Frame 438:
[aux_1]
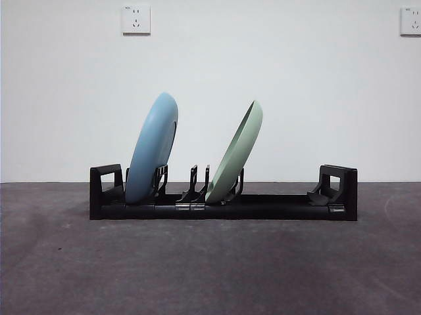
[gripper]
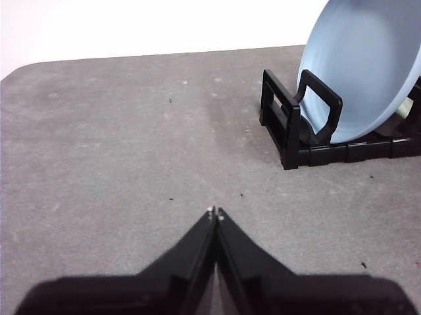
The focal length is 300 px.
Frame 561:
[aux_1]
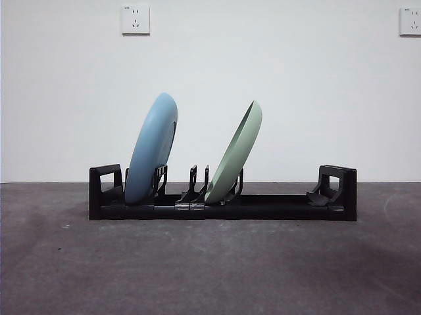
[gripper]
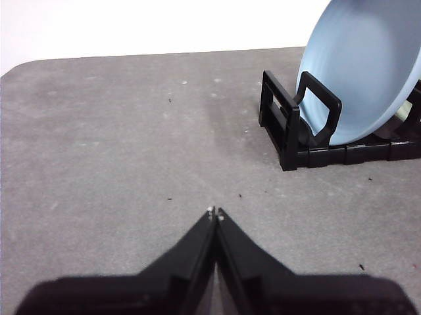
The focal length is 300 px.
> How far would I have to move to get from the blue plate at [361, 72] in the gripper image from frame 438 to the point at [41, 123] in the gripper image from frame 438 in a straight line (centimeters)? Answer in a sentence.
Going straight from the blue plate at [361, 72] in the gripper image from frame 438 to the point at [41, 123] in the gripper image from frame 438 covers 43.6 centimeters.
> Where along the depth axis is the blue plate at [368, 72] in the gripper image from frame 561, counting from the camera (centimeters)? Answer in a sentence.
Seen from the camera, the blue plate at [368, 72] in the gripper image from frame 561 lies at a depth of 32.7 centimeters.
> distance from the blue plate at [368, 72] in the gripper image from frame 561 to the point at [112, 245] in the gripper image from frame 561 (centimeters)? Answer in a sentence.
The distance of the blue plate at [368, 72] in the gripper image from frame 561 from the point at [112, 245] in the gripper image from frame 561 is about 31.3 centimeters.
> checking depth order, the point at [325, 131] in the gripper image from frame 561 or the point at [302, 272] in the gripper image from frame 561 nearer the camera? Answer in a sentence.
Between the point at [325, 131] in the gripper image from frame 561 and the point at [302, 272] in the gripper image from frame 561, the one more in the foreground is the point at [302, 272] in the gripper image from frame 561.
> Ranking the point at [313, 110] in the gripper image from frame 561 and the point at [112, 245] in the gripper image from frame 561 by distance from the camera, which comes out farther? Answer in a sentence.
For the point at [313, 110] in the gripper image from frame 561 versus the point at [112, 245] in the gripper image from frame 561, the deeper object is the point at [313, 110] in the gripper image from frame 561.
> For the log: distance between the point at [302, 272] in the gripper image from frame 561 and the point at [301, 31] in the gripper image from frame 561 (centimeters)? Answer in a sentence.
The point at [302, 272] in the gripper image from frame 561 and the point at [301, 31] in the gripper image from frame 561 are 64.2 centimeters apart.
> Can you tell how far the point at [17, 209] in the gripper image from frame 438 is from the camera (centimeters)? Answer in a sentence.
The point at [17, 209] in the gripper image from frame 438 appears at a camera distance of 29.7 centimeters.
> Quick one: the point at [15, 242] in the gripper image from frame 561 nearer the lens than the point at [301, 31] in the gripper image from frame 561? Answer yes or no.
yes
